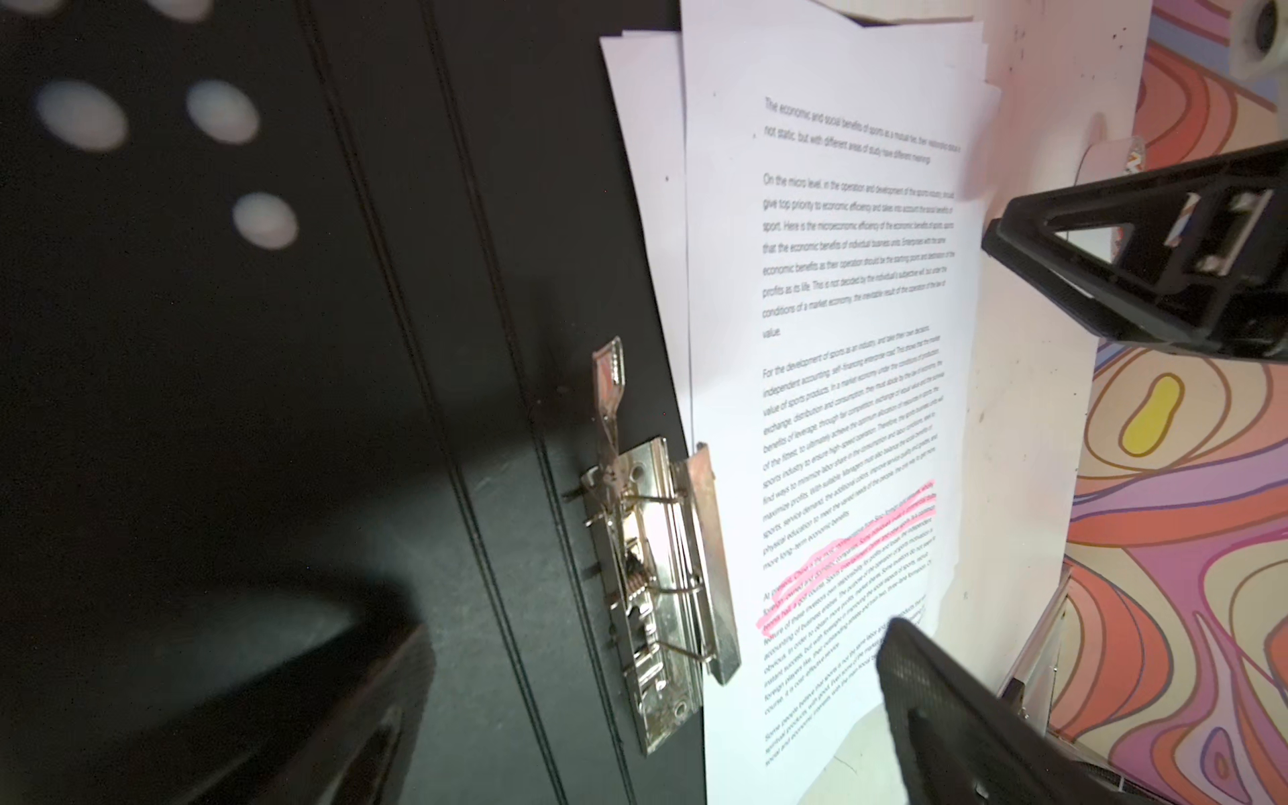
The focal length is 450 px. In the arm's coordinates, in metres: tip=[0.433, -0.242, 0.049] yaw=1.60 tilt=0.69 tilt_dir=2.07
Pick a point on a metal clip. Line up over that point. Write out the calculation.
Metal clip: pixel (651, 498)
Where the gripper would land: (565, 577)
Gap right in the picture: about 0.026 m
Gap up in the picture: about 0.017 m
Picture right, in the arm's axes = (cos(yaw), sin(yaw)) = (cos(1.60), sin(1.60)) = (-0.029, 1.000)
Picture up, in the arm's axes = (-sin(yaw), cos(yaw)) = (-1.000, -0.029)
Move = gap right * picture right + gap up * picture up = 0.026 * (-0.029, 1.000) + 0.017 * (-1.000, -0.029) = (-0.018, 0.026) m
Goal = tip + move = (0.433, -0.242) + (-0.018, 0.026) = (0.415, -0.216) m
Length of the move = sqrt((-0.018)^2 + 0.026^2) = 0.032 m
Lined up before moving (within 0.02 m)? 0.032 >= 0.02, so no
